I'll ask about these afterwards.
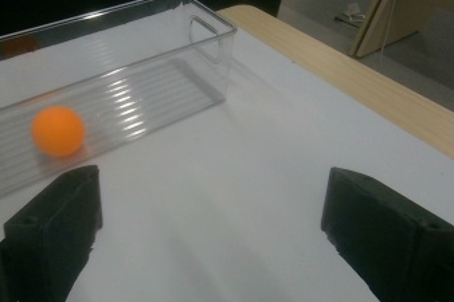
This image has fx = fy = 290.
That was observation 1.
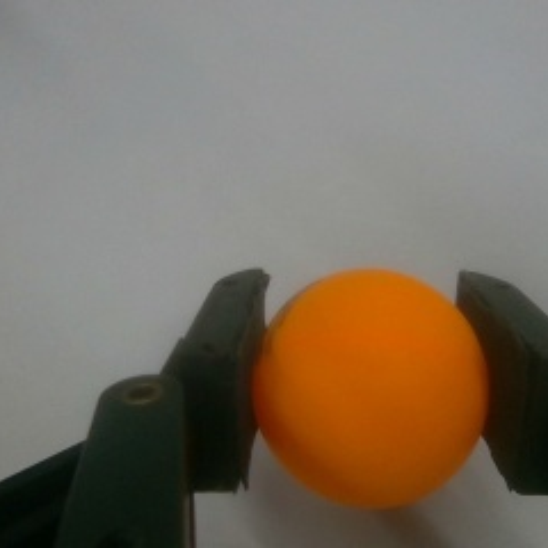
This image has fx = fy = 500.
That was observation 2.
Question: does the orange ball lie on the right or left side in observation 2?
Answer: right

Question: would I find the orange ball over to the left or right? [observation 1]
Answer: left

